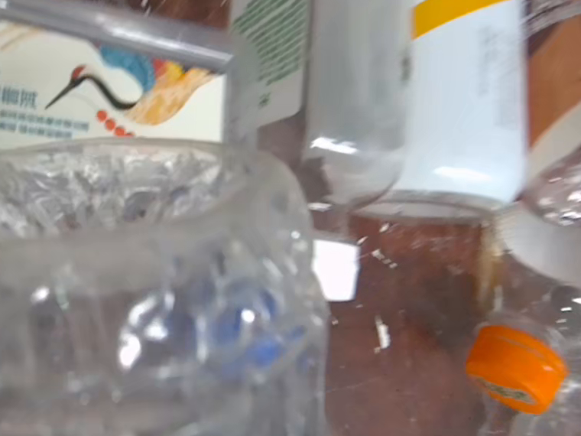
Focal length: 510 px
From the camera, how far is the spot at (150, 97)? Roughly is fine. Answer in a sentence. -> The spot at (150, 97) sits about 133 mm away.
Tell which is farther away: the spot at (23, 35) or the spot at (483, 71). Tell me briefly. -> Farther: the spot at (483, 71)
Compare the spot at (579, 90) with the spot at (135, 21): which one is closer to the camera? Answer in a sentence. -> The spot at (135, 21) is nearer.
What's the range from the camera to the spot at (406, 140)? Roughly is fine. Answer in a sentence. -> The camera is 185 mm from the spot at (406, 140).
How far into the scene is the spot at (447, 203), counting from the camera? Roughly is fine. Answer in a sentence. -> It's about 209 mm away.
